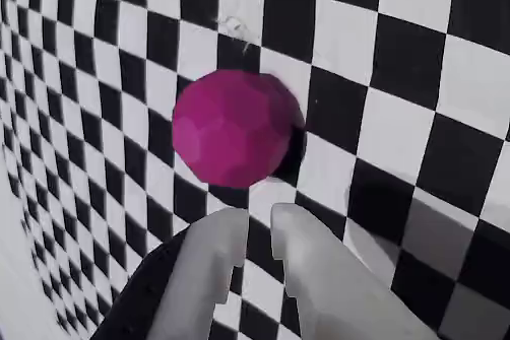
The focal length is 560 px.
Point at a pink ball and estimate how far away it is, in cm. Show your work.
Pixel: (233, 115)
Endpoints: (172, 118), (290, 137)
Apparent size = √((290 - 172)² + (137 - 118)²) = 120 px
Actual size ≈ 3.3 cm
Distance from the camera = focal length · actual size / apparent size = 560 · 3.3 / 120 = 15.4 cm
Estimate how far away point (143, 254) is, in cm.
25.9
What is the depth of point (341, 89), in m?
0.15
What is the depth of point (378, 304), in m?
0.08
